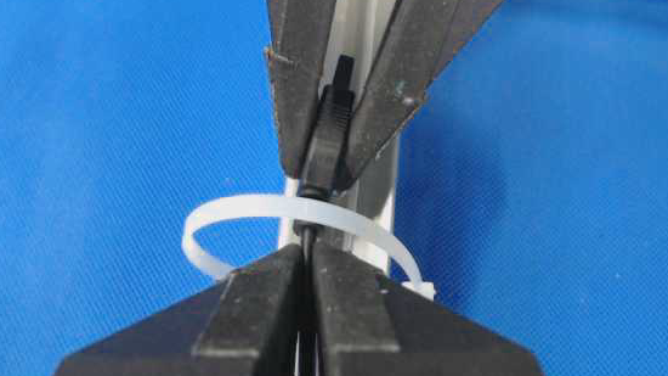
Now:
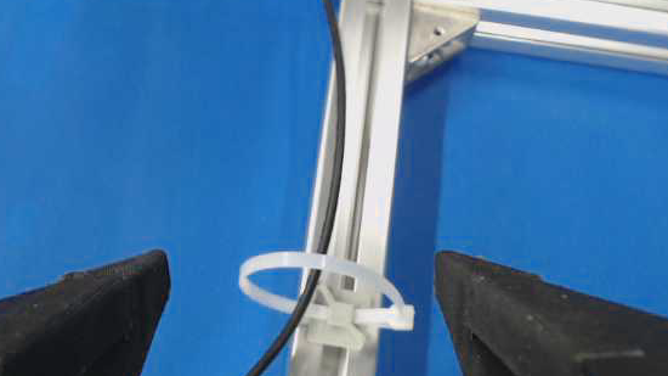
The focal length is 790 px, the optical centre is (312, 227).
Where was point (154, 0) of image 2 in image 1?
out of view
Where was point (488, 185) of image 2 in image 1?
[519, 139]
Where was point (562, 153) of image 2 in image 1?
[610, 100]
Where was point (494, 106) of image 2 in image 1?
[522, 43]
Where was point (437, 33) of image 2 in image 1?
out of view
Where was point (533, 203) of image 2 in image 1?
[577, 161]
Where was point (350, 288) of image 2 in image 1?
hidden
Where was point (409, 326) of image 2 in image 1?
hidden
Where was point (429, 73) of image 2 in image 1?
hidden
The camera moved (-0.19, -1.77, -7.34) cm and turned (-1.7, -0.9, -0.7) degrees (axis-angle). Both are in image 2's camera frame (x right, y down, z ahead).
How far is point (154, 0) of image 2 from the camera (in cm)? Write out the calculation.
Match in image 1: out of view, so can't triangulate
Estimated depth: about 34.8 cm
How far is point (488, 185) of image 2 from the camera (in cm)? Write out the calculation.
Match in image 1: (519, 139)
Lens distortion: small
Without the rotation = (519, 139) rotated by (1.7, 0.9, 0.7) degrees = (534, 117)
Parallax in y = 117 - 185 = -68 px
Pixels from centre = 117 - 227 = -110 px
Depth = (focal length * move down - pixels from centre * move ahead) / parallax = (790 * (-1.77) - (-110) * (-7.34)) / (-68) = (-1398.3 - 807.4) / (-68) = -2205.7 / (-68) = 32.4 cm
